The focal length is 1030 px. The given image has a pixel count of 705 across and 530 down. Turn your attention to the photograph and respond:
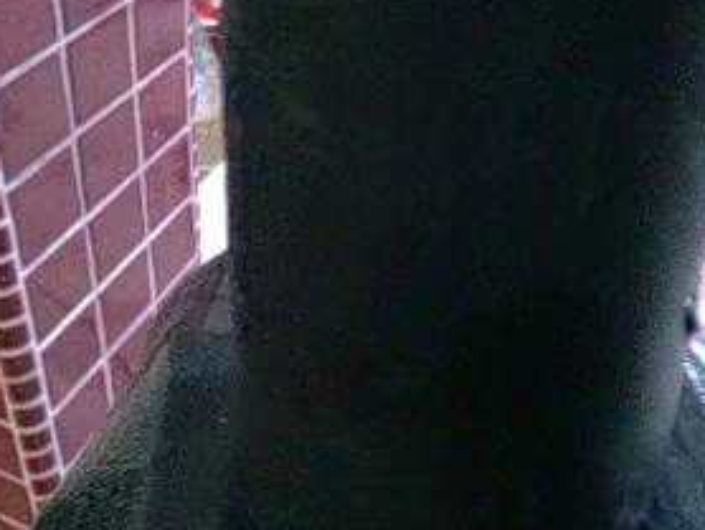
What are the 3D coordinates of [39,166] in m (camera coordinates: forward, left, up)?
(0.457, 0.141, 0.045)

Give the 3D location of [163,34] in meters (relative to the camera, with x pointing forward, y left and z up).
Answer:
(0.517, 0.097, 0.118)

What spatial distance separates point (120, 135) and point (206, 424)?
0.46 meters

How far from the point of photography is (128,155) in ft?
1.72

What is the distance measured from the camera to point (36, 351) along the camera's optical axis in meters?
0.51

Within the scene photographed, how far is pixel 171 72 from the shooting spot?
535 millimetres

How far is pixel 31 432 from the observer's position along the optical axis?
21.16 inches

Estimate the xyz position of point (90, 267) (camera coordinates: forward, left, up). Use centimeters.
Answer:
(52.8, 13.6, -0.1)

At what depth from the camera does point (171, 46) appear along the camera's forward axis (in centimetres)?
52.6

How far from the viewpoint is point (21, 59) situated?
42.0cm

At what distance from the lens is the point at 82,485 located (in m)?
0.07

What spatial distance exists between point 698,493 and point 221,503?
0.03m

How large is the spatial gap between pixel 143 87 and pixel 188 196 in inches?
4.03

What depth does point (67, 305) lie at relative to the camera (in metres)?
0.52

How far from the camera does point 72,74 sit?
0.46m
